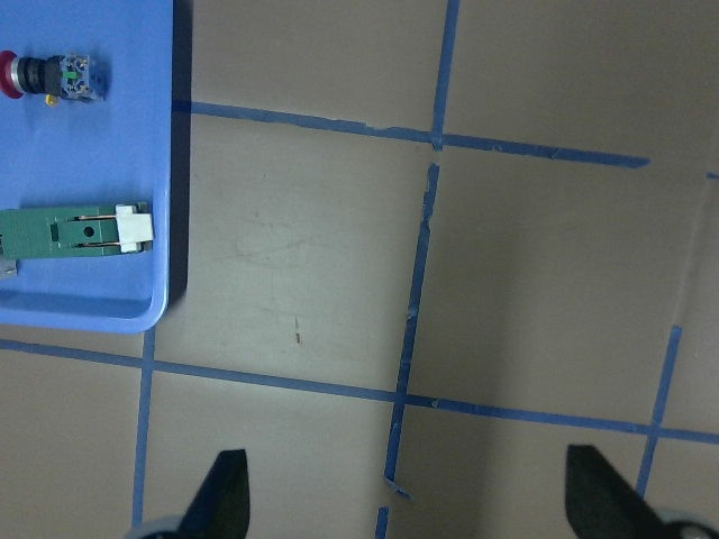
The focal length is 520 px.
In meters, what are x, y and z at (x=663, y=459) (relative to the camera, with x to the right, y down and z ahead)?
(0.287, 0.180, 0.495)

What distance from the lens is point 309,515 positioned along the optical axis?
20.21 inches

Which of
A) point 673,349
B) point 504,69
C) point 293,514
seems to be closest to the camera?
point 504,69

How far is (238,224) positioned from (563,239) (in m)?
0.292

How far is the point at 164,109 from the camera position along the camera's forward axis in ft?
1.412

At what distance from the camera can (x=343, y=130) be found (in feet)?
1.501

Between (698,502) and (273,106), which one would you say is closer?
(273,106)

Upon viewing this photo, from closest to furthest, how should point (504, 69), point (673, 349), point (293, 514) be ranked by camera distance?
point (504, 69) → point (673, 349) → point (293, 514)

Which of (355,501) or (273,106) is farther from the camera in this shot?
(355,501)

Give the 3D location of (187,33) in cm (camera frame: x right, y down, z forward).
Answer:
(-15.1, -20.6, 44.8)

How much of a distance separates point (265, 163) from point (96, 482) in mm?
357

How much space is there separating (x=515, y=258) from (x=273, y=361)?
9.53 inches

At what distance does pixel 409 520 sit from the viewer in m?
0.511

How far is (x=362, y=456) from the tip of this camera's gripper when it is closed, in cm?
36.4

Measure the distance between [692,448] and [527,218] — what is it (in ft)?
0.900

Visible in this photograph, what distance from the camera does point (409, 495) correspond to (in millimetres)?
507

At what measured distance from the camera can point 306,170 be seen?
1.520 ft

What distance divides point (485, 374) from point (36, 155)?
0.456 meters

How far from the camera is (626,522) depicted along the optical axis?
111mm

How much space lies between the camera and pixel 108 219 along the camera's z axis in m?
0.432

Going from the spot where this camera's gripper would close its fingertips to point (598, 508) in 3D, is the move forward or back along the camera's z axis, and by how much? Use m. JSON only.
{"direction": "back", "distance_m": 0.036}

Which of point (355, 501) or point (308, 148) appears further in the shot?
point (355, 501)

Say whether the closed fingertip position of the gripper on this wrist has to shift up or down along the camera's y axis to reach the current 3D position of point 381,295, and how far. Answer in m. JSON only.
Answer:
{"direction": "up", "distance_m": 0.035}

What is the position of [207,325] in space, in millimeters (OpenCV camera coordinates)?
(-145, 50, 487)

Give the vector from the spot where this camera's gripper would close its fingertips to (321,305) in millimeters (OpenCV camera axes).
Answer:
(-50, -26, 322)

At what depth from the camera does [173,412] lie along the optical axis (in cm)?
50.1

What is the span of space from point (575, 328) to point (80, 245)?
1.452 feet
